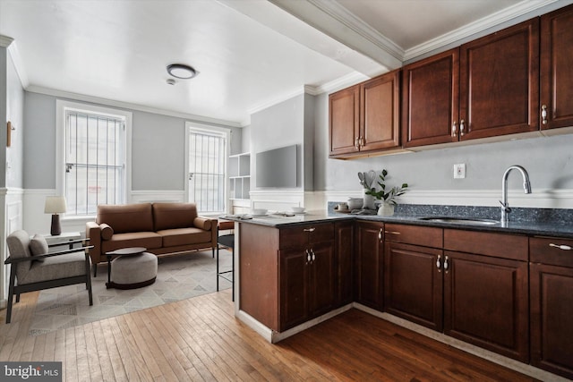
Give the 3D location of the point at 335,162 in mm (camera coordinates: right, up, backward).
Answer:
(683, 401, -3863)

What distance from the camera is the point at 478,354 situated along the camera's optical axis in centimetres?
196

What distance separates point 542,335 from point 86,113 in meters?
6.32

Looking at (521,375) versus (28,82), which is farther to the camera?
(28,82)

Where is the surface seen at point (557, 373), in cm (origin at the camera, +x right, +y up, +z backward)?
(162, -109, -165)

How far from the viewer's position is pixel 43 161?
4.31 meters

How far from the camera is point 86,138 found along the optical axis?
4832mm

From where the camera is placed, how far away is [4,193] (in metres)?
2.73

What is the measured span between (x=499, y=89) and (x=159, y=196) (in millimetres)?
5402

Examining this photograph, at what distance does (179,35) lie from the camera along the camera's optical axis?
2.75 metres

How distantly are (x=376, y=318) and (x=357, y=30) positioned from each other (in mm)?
2615

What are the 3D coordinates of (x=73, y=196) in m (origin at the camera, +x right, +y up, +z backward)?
(-3.62, -0.09, -4.70)

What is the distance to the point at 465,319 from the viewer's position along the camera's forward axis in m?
2.00

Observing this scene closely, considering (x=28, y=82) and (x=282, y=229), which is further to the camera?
(x=28, y=82)

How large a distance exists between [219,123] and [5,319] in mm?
4738

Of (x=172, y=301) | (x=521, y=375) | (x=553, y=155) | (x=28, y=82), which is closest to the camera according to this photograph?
(x=521, y=375)

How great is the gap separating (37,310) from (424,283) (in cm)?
357

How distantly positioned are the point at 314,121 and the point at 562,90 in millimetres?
2777

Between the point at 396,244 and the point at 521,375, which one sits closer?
the point at 521,375

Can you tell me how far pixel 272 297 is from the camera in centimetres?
216

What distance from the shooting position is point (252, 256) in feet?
7.78

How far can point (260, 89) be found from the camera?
4.24 metres

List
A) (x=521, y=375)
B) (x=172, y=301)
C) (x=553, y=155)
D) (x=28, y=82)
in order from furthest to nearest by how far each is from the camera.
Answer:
(x=28, y=82), (x=172, y=301), (x=553, y=155), (x=521, y=375)
